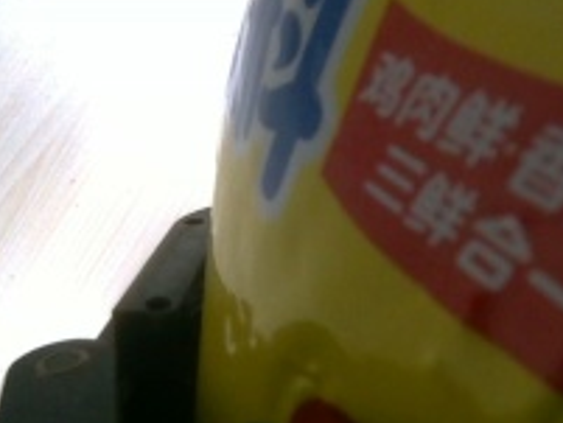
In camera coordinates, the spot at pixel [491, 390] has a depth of 0.05 meters.
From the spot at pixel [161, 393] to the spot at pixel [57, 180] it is 0.17 meters.
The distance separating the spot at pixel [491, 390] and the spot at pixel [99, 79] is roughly 0.21 meters.
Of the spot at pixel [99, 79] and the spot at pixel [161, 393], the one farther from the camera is the spot at pixel [99, 79].
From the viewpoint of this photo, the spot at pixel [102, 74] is 0.23 meters away.
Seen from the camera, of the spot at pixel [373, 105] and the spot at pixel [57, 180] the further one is the spot at pixel [57, 180].
